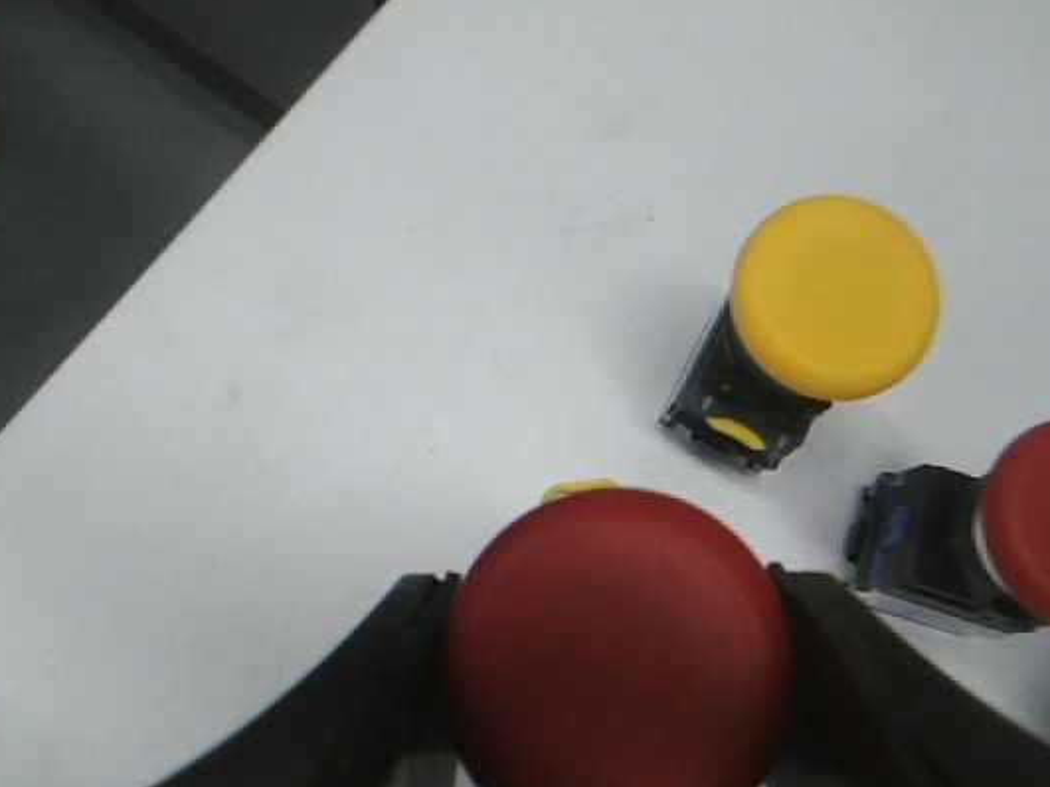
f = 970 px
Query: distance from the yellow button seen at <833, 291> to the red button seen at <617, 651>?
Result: 9.3 cm
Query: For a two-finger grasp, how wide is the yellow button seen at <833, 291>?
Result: 3.8 cm
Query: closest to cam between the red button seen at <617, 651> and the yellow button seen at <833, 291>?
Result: the red button
